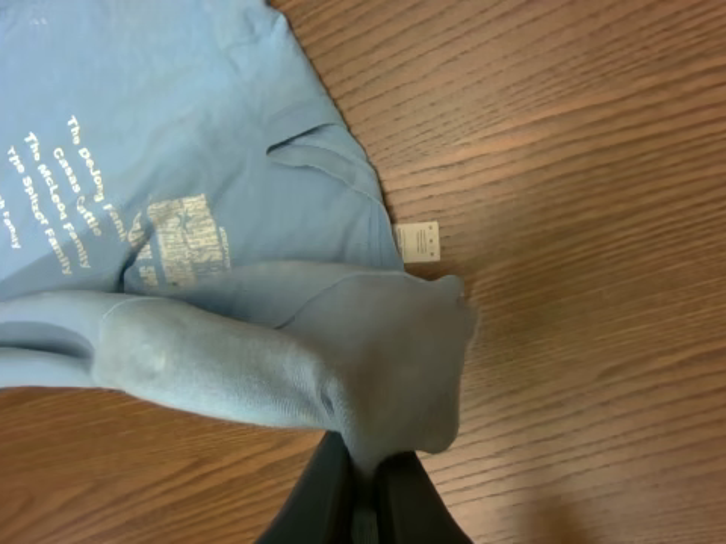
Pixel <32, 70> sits 14 inches from the camera.
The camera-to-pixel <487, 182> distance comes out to 12 inches.
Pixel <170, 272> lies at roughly 15 inches from the camera.
